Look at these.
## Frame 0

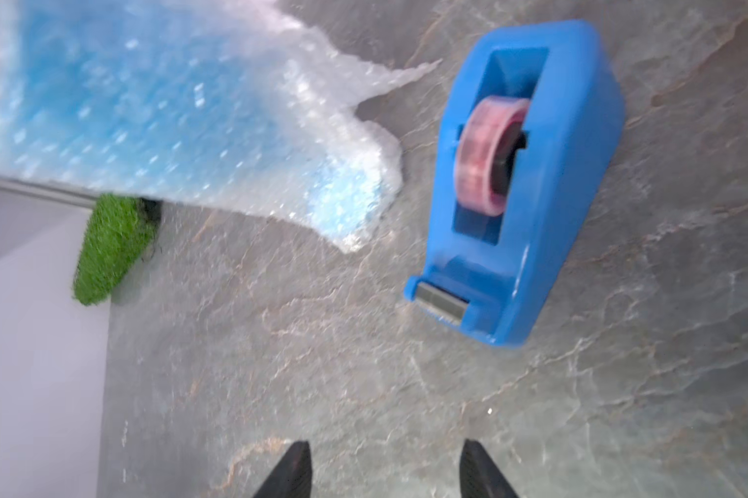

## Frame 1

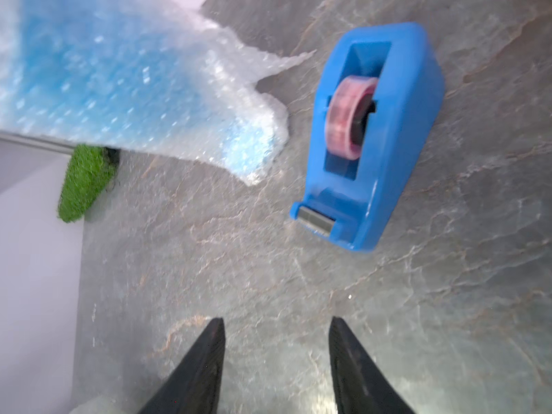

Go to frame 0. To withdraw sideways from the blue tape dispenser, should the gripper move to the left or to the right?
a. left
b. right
a. left
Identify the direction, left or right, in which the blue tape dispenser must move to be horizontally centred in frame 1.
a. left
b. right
a. left
